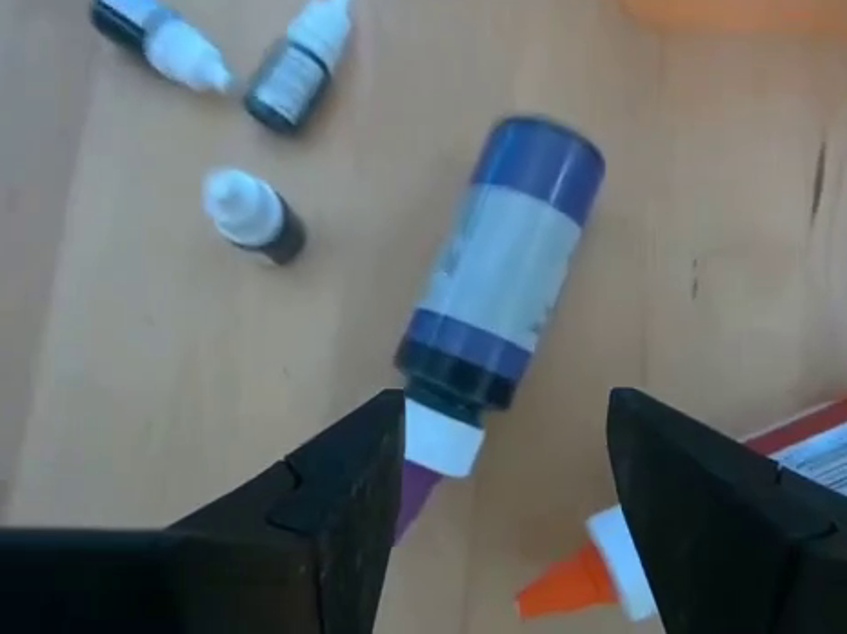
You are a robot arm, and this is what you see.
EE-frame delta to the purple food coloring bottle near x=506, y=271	7 mm to the right, 14 mm up and 47 mm forward.
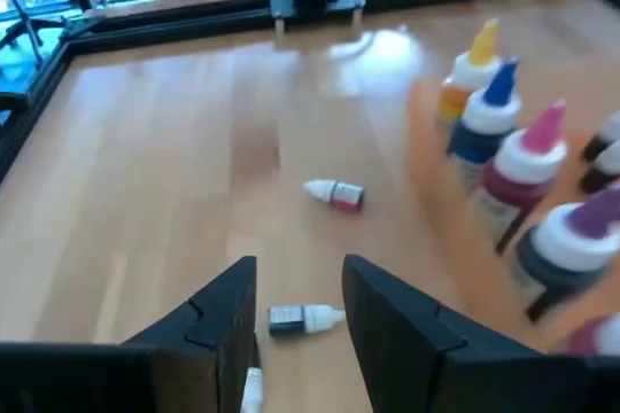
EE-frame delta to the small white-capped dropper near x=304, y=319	19 mm to the right, 87 mm down and 98 mm forward.
